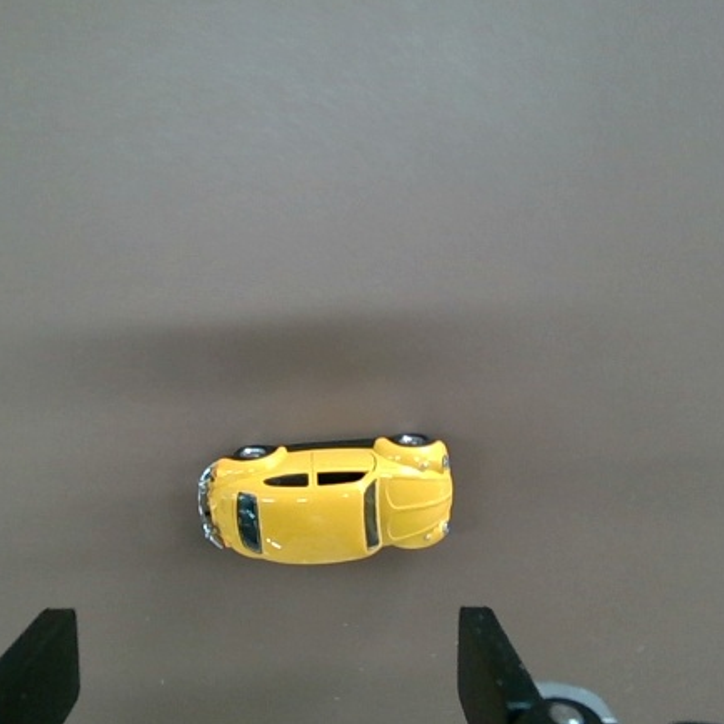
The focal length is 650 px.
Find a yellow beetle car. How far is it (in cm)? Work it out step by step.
Pixel: (311, 501)
Endpoints: (199, 511), (450, 492)
Apparent span = √((450 − 199)² + (511 − 492)²) = 252 px
Actual span ≈ 10.9 cm
Distance = focal length × actual span ÷ apparent span = 650 × 10.9 ÷ 252 = 28.1 cm
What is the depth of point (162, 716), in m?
0.323
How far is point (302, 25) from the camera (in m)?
0.245
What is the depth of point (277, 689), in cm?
32.0
